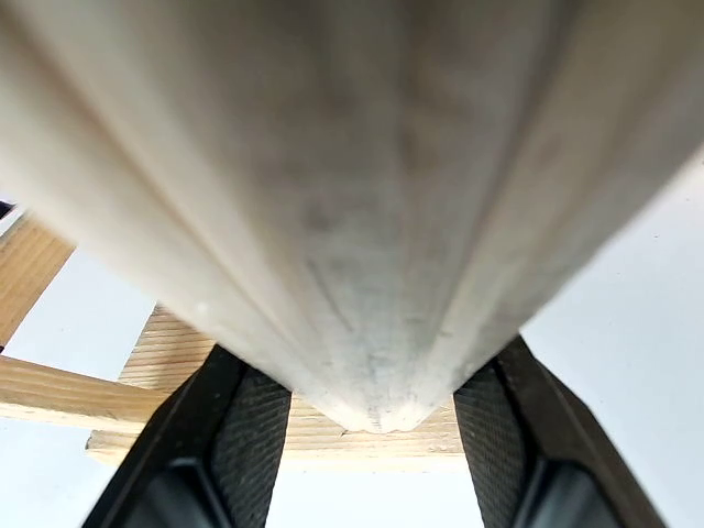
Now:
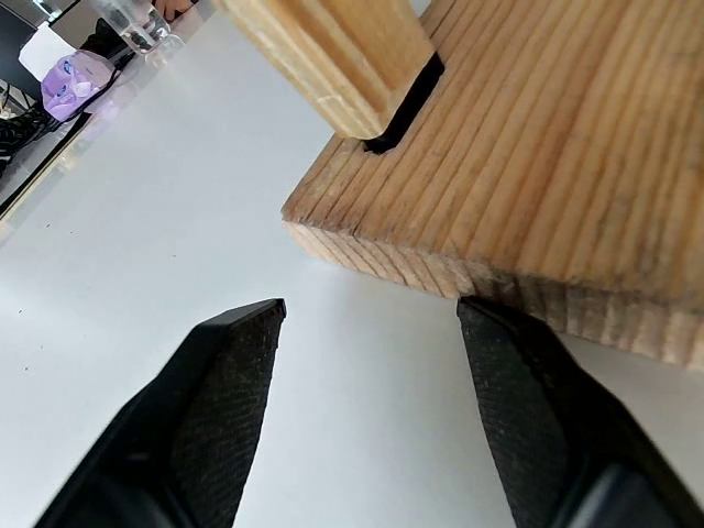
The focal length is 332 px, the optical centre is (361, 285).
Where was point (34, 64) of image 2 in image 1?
out of view
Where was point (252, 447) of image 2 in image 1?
on the gripper
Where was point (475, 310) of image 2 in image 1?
on the gripper
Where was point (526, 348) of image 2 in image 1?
on the gripper
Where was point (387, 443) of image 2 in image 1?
out of view
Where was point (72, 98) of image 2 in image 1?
out of view
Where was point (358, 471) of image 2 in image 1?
out of view
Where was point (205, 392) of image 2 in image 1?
on the gripper
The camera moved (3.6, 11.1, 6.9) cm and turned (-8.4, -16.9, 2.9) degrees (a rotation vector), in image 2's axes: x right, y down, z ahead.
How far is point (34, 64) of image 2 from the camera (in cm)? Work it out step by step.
Same point in image 1: out of view, so can't triangulate
Depth by eye ≈ 58.0 cm
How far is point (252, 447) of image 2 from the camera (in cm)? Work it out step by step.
Same point in image 1: it moves with the camera, so can't triangulate
Depth by eye ≈ 7.8 cm
